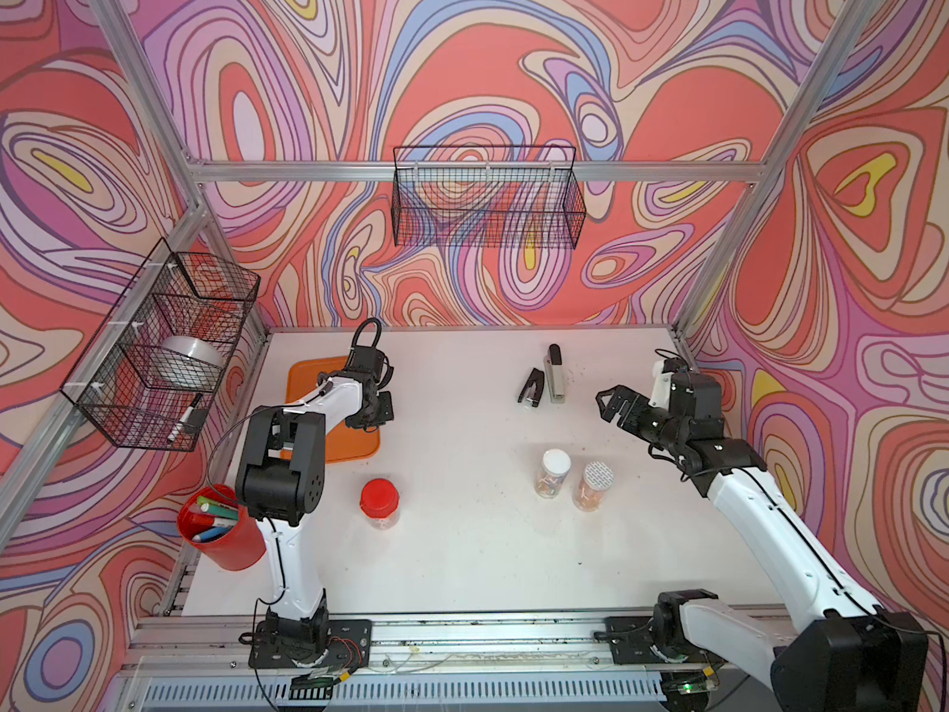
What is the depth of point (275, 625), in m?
0.643
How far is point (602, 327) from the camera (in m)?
1.265
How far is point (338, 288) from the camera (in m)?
1.165
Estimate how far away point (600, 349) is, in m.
1.118
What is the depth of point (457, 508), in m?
0.906
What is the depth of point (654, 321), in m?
1.266
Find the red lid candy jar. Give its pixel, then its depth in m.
(378, 497), 0.821 m
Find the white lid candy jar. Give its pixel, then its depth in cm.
(557, 462), 84.3 cm
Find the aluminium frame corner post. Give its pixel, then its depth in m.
(731, 233), 1.018 m
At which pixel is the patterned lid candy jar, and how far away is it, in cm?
(598, 476), 82.1 cm
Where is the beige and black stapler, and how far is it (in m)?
(553, 361), 1.091 m
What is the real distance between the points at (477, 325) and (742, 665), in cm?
92.3
